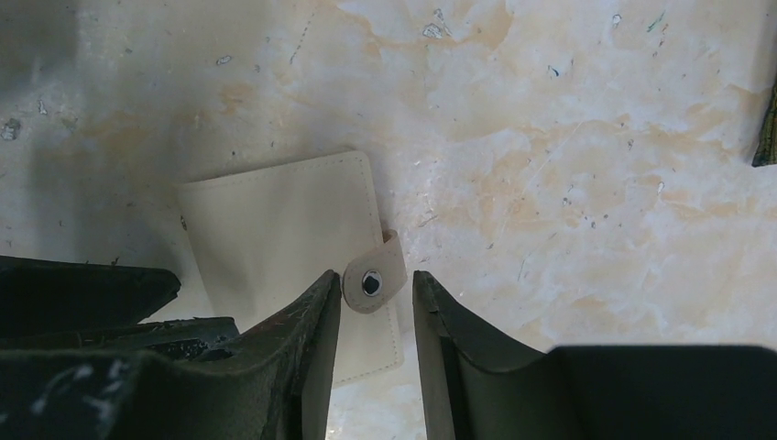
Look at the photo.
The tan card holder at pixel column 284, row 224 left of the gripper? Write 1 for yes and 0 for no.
1

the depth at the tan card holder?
15.9 cm

